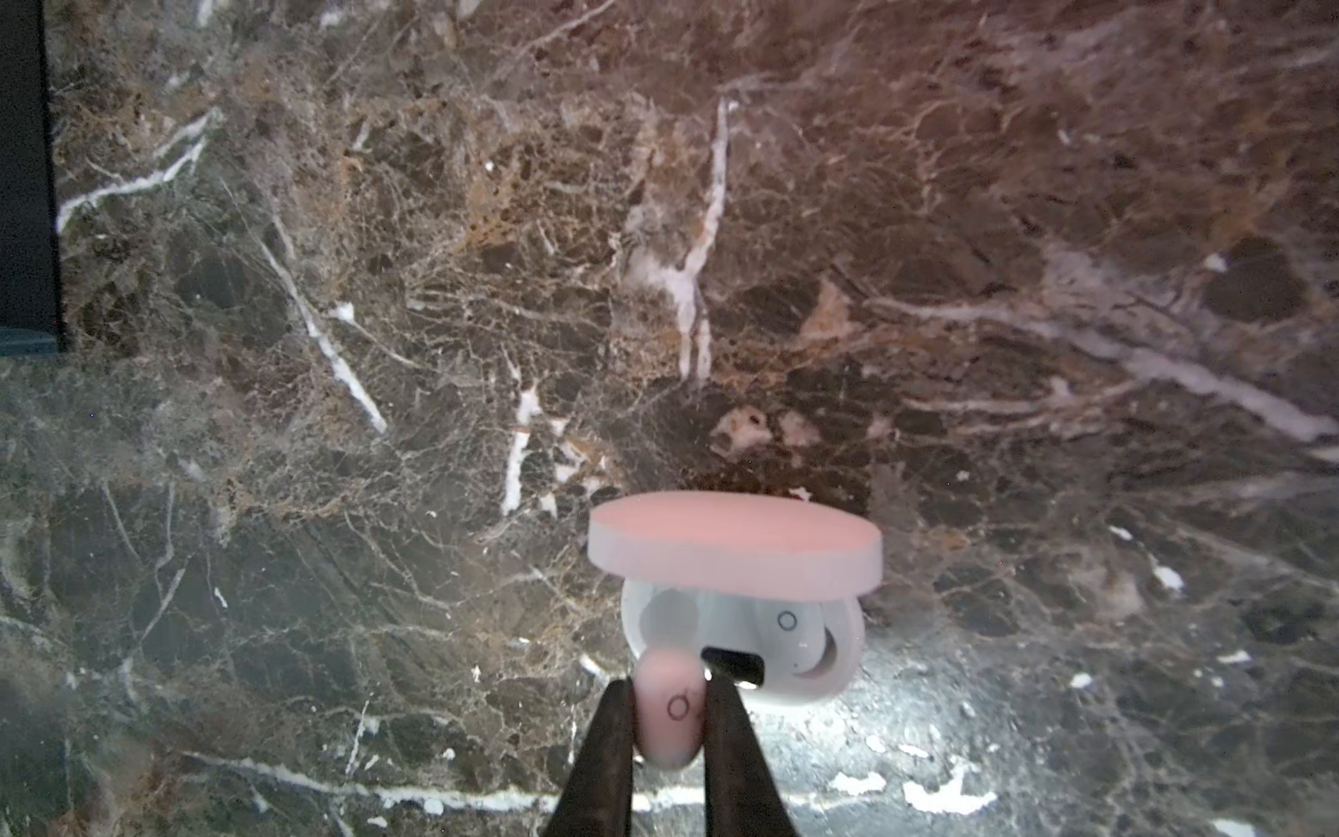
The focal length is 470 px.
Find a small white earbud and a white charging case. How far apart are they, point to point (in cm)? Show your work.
Small white earbud: at (792, 637), depth ≈ 10.4 cm
White charging case: at (704, 550), depth ≈ 8.1 cm
Offset in the image plane ≈ 3.2 cm
Depth offset = 10.4 - 8.1 = 2.3 cm
Straight-line distance = √(offset in the image plane² + depth offset²) = √(3.2² + 2.3²) = 3.9 cm
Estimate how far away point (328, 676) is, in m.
0.177
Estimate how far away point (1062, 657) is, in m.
0.112
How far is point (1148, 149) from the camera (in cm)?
10.3
